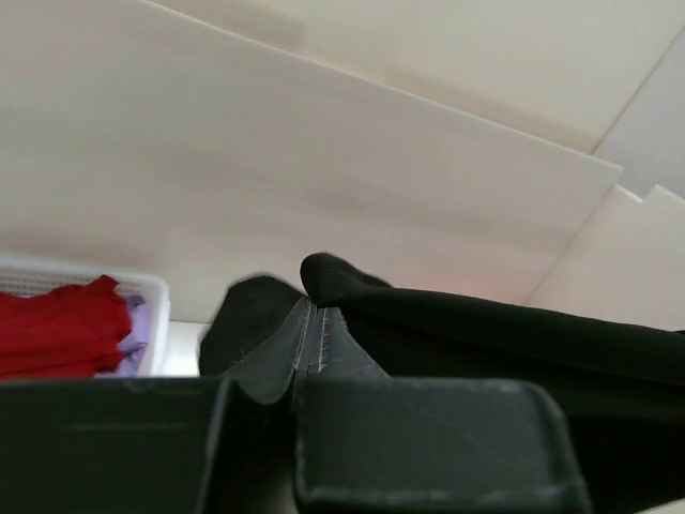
Looking through the camera, the lilac tee at pixel <134, 327> is about 71.4 cm away.
Seen from the camera, the surface at <654, 421> lies at a depth of 18.0 cm.
The crumpled red tee at pixel <54, 327> sits 65.9 cm from the camera.
Of the surface at <104, 39> and the white plastic lattice basket at pixel <155, 295>, the more distant from the viewpoint is the white plastic lattice basket at pixel <155, 295>.
